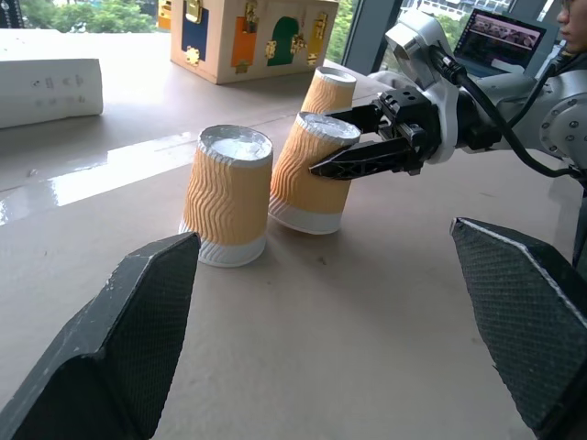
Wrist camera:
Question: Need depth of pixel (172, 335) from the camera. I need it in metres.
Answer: 0.080

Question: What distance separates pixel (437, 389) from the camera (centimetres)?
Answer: 22.2

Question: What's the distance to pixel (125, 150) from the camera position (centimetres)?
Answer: 35.7

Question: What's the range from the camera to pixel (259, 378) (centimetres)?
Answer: 20.2

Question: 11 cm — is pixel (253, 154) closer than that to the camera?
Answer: no

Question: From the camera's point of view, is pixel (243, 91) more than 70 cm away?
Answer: no

